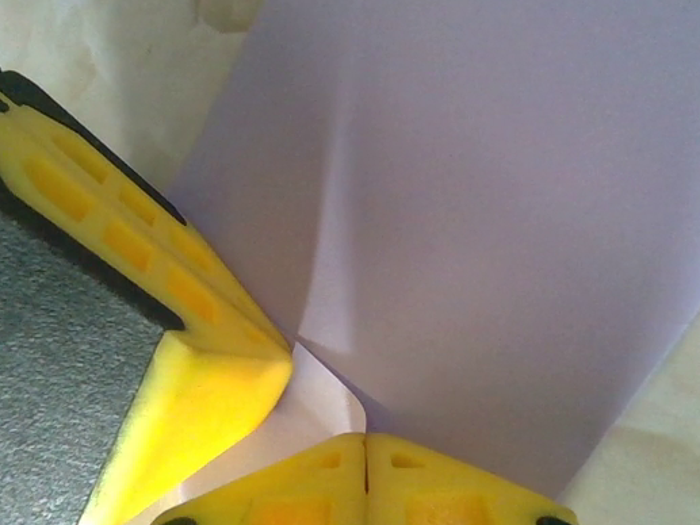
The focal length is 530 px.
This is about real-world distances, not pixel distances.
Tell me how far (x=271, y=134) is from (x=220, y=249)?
0.027m

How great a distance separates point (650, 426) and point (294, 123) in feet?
0.269

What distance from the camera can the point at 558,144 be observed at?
85 mm

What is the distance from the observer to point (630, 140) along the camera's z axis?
8.0 cm

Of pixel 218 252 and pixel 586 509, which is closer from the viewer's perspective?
pixel 586 509

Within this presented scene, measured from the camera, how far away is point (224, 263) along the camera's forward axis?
0.110 meters

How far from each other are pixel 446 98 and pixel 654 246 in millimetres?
42

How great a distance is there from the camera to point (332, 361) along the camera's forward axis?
0.100 meters

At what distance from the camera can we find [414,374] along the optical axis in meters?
0.093

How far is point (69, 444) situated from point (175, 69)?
0.088 meters

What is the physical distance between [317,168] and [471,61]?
34 mm

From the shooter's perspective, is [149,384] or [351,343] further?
[351,343]

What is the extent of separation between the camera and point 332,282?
0.332 feet

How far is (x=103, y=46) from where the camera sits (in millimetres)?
134

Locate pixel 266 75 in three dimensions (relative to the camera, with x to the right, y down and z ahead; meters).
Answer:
(-0.018, -0.039, 0.111)

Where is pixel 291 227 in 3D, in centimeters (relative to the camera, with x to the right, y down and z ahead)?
(-1.2, -0.7, 10.6)

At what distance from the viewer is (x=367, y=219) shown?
9.9 centimetres

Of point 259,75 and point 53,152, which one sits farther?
point 259,75

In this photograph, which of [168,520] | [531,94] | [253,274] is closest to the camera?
[168,520]

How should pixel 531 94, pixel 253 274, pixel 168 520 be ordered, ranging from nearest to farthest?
pixel 168 520 → pixel 531 94 → pixel 253 274

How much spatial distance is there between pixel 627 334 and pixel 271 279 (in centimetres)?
6.5

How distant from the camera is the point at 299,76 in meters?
0.107

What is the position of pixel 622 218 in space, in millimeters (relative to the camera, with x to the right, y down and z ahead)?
(41, -7, 80)
